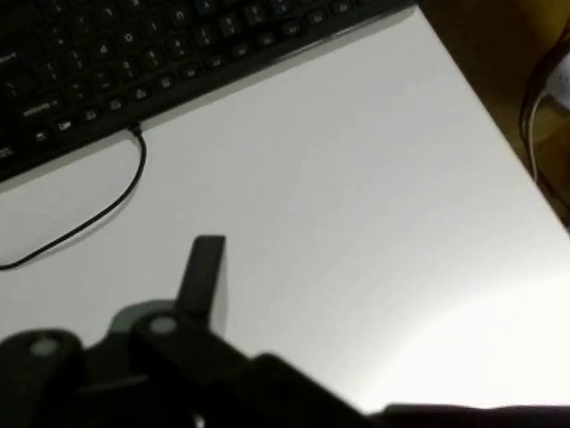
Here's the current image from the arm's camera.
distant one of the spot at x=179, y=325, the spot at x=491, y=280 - the spot at x=491, y=280
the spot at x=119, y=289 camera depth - 0.519 m
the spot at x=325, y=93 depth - 0.479 m
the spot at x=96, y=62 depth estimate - 0.431 m
